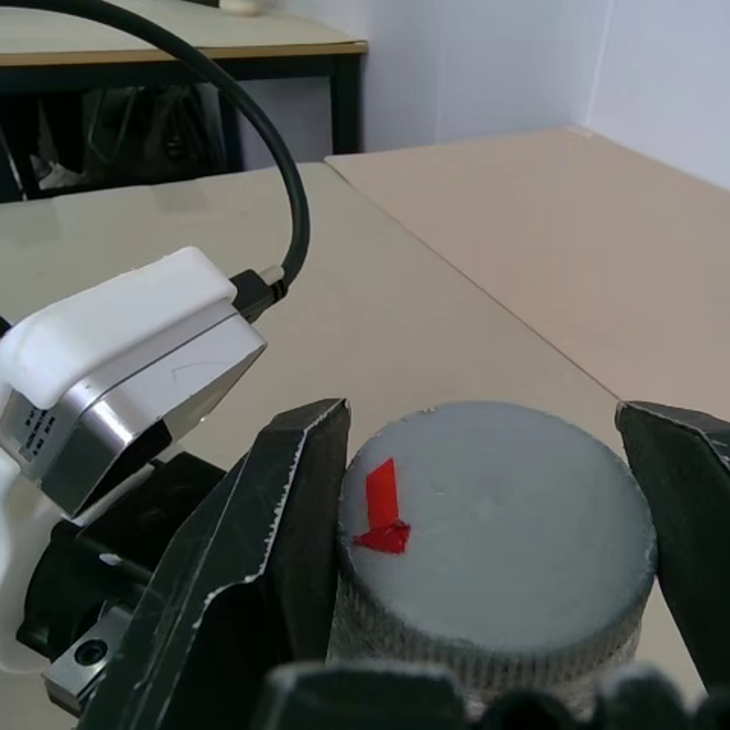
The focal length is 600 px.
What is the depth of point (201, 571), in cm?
6.0
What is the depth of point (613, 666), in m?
0.075
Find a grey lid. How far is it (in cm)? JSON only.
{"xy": [530, 558], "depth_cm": 7.8}
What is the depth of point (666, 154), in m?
0.744
